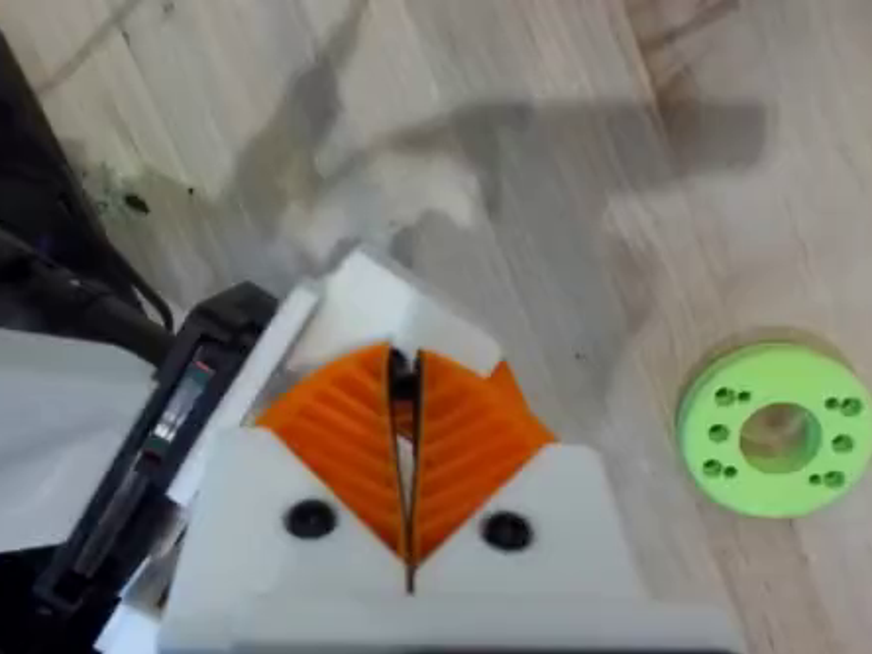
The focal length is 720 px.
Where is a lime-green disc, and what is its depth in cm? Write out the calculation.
Location: (774, 429)
Endpoints: (776, 344), (776, 517)
Apparent size = 517 - 344 = 173 px
True size ≈ 9.0 cm
Depth = focal length × true size / apparent size = 720 × 9.0 / 173 = 37.5 cm
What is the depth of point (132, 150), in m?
0.381
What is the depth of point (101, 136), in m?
0.381
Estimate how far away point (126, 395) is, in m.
0.192
